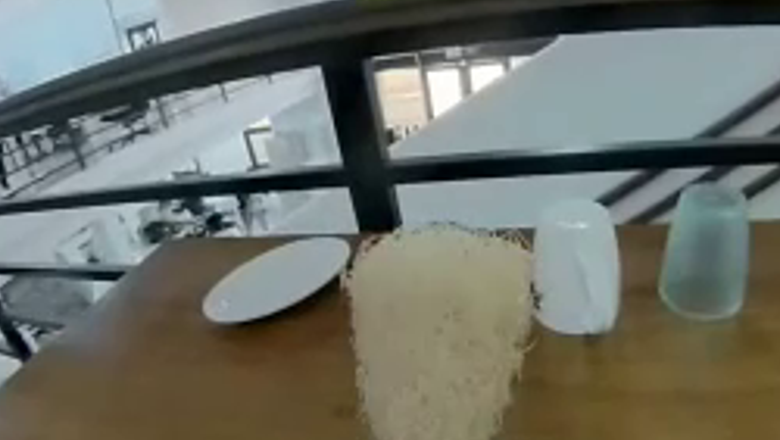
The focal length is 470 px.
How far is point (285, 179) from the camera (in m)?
0.678
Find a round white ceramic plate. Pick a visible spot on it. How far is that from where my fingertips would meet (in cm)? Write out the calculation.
Where the fingertips would meet: at (423, 439), depth ≈ 10.7 cm
Round white ceramic plate: at (285, 276), depth ≈ 51.8 cm
Forward = object depth - fingertip depth = 51.8 - 10.7 = 41.1 cm
Right of the fingertips ≈ -18.3 cm
Down from the fingertips ≈ 1.5 cm
Distance = √(forward² + right² + down²) = √(41.1² + (-18.3)² + 1.5²) = 45.0 cm
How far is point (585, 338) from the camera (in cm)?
37.8
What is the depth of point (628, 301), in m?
0.411
